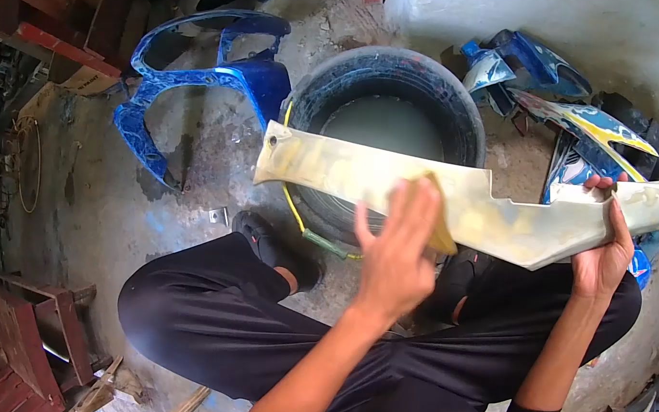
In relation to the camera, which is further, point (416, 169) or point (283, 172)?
point (283, 172)

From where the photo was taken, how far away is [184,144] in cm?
78.9

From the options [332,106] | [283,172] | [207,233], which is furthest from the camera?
[207,233]

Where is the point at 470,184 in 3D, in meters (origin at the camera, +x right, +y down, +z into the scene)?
(0.158, -0.026, 0.307)

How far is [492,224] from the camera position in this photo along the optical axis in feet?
0.96

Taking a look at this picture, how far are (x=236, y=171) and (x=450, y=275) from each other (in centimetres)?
59.7

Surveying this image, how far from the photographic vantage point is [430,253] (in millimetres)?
314

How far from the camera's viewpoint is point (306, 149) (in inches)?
16.52

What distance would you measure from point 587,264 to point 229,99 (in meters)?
0.85

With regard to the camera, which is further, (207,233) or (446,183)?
(207,233)

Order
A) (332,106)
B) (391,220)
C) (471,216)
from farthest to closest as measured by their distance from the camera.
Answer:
(332,106) > (391,220) > (471,216)

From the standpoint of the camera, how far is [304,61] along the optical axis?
2.374ft

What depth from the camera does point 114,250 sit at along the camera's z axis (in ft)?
2.69

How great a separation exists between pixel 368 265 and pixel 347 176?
0.12 meters

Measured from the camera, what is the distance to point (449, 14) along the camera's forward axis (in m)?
0.46

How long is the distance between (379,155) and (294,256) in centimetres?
41.8

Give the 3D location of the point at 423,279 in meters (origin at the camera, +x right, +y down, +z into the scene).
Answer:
(0.104, 0.082, 0.311)

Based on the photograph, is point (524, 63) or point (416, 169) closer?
point (416, 169)

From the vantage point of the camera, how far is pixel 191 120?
783 millimetres

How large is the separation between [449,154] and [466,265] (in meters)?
0.27

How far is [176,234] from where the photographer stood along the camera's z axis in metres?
0.79

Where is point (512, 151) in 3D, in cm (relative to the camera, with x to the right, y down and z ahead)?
(45.5, -14.4, 63.1)

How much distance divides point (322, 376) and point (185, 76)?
1.740 feet
